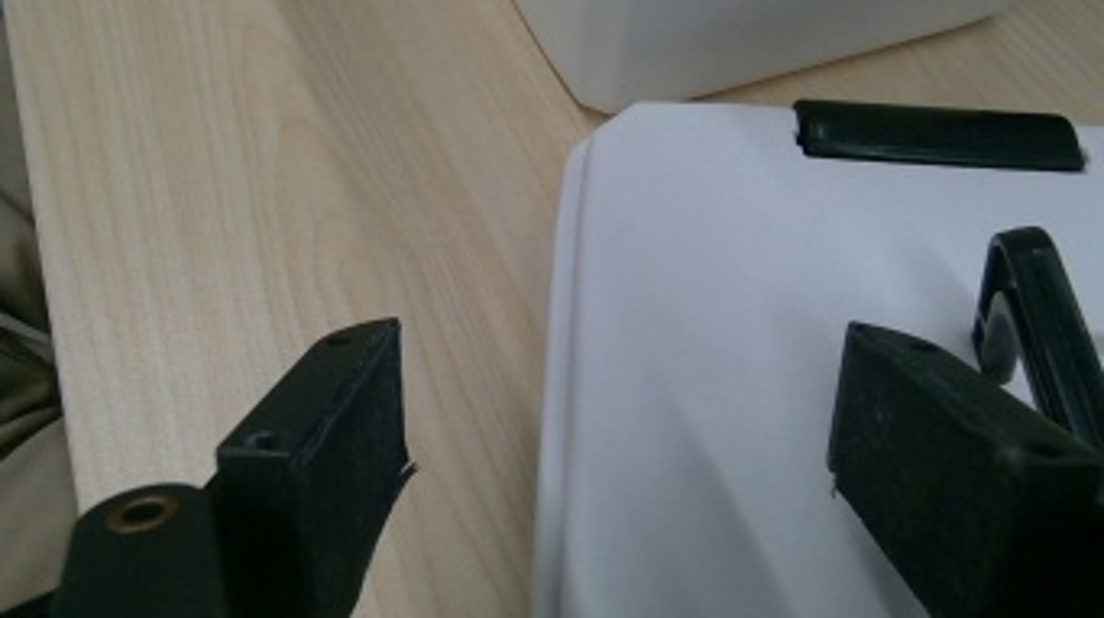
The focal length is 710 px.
I need the length of the black latch at (x=937, y=134).
1. 41 mm 2. 116 mm 3. 196 mm 4. 68 mm
4
Now find how far the lid at (x=739, y=412) is from the black latch at (x=937, y=134).
1. 253 mm 2. 150 mm 3. 53 mm 4. 89 mm
4
Give me the depth of the lid at (x=739, y=412).
1. 136 mm 2. 278 mm
1
